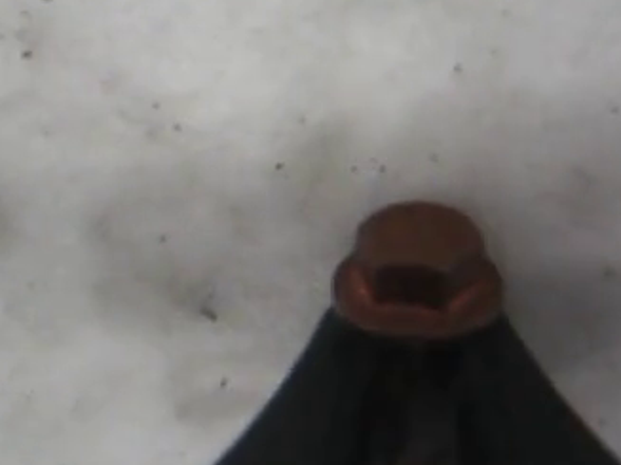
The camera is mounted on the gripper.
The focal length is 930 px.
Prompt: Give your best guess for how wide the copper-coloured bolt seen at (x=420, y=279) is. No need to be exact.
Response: It's about 2cm across.

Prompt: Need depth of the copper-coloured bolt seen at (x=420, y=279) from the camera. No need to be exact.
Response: That's 10cm.

